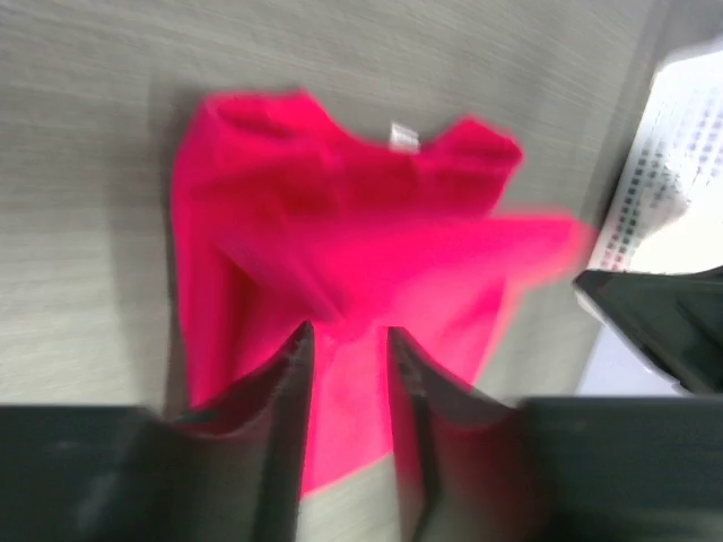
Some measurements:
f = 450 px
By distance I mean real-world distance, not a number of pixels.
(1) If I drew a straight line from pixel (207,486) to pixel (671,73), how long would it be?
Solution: 0.583 meters.
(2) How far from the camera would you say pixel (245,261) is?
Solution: 0.208 meters.
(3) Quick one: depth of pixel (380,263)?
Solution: 0.254 meters.
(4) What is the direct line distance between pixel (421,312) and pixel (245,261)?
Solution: 0.131 meters.
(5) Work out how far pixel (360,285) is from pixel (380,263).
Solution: 0.018 meters.
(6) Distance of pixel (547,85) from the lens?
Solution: 0.343 meters.
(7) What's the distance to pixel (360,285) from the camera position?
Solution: 0.247 meters.
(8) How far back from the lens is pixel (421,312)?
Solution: 0.293 meters.
